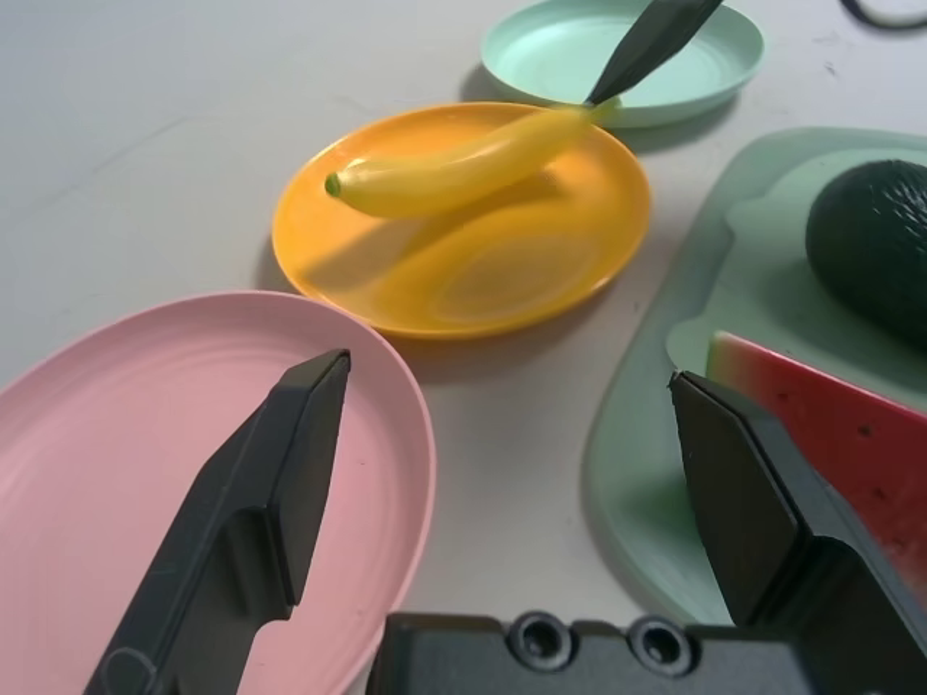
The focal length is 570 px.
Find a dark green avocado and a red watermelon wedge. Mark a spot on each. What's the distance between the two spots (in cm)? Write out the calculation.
Dark green avocado: at (866, 220), depth ≈ 22.0 cm
Red watermelon wedge: at (863, 440), depth ≈ 15.0 cm
Offset in the image plane ≈ 9.0 cm
Depth offset = 22.0 - 15.0 = 7.0 cm
Distance = √(offset in the image plane² + depth offset²) = √(9.0² + 7.0²) = 11.4 cm
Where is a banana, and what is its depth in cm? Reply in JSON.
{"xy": [429, 184], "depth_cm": 28.4}
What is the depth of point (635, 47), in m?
0.258
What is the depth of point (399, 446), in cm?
21.8
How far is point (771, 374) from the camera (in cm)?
15.7
